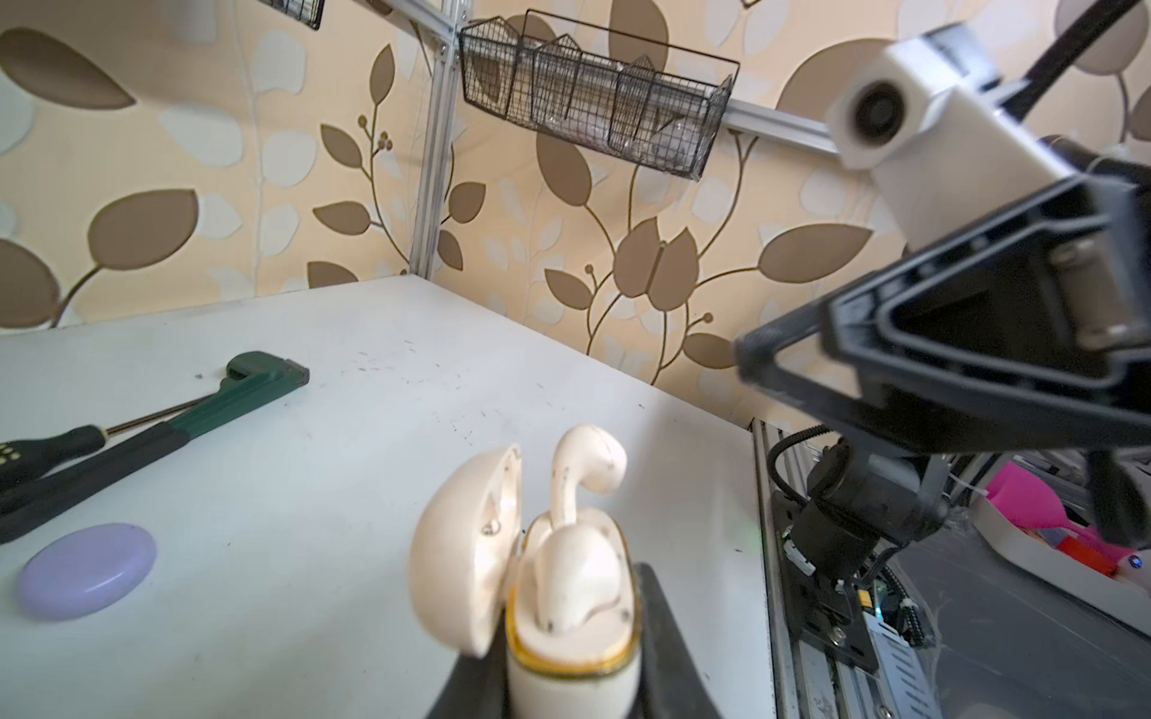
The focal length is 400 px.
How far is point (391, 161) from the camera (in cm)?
71.5
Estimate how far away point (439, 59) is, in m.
0.72
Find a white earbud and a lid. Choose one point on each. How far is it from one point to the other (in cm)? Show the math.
White earbud: at (577, 562), depth ~ 6.6 cm
Lid: at (465, 537), depth ~ 6.6 cm
Offset across the image ~ 1.9 cm
Depth offset = 6.6 - 6.6 = 0.0 cm
Total distance = sqrt(offset across the image**2 + depth offset**2) = sqrt(1.9**2 + 0.0**2) = 1.9 cm
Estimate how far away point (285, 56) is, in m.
0.51
